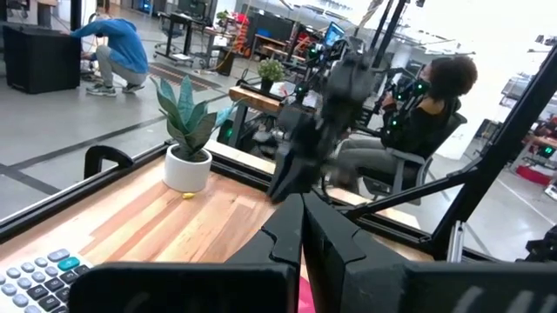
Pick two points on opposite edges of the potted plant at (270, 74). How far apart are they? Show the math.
Physical size ≈ 20.6 cm
Opposite edges: (270, 59), (270, 89)
Size in the image = 89 - 59 = 30 px
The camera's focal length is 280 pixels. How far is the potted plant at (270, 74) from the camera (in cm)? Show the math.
Distance from the camera = focal length · physical size / size in the image = 280 · 20.6 / 30 = 192.3 cm
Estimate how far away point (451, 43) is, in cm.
415.0
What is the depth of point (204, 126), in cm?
58.3
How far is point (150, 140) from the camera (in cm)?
268.9
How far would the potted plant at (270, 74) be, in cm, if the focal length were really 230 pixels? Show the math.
Distance from the camera = focal length · physical size / size in the image = 230 · 20.6 / 30 = 157.9 cm
